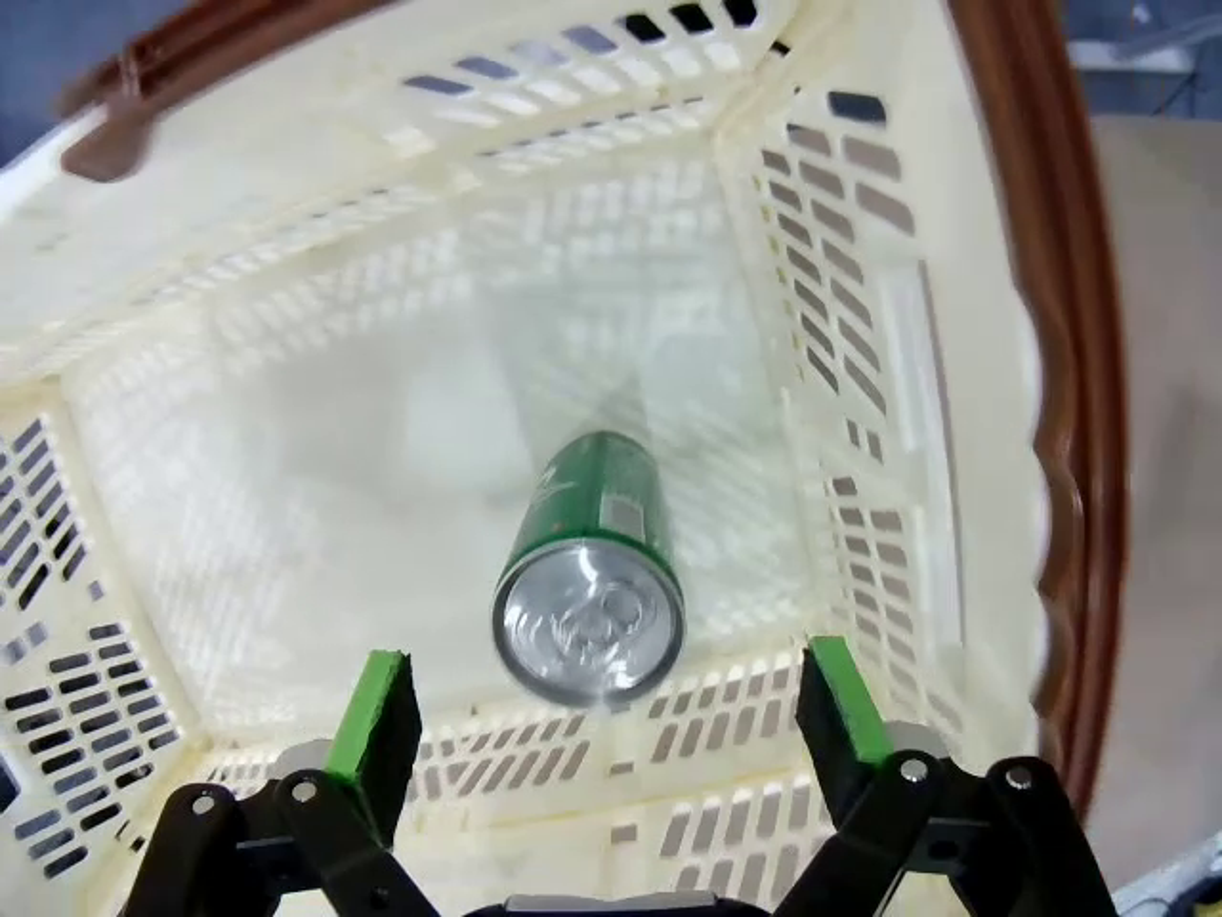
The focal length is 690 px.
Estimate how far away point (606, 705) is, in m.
0.186
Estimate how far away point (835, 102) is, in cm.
13.9
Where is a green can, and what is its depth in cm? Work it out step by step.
Position in the image: (592, 574)
Opposite edges: (505, 568), (673, 568)
Size in pixels = 673 - 505 = 168 px
Physical size ~ 4.3 cm
Depth = focal length * physical size / size in pixels = 690 * 4.3 / 168 = 17.7 cm
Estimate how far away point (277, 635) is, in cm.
32.6
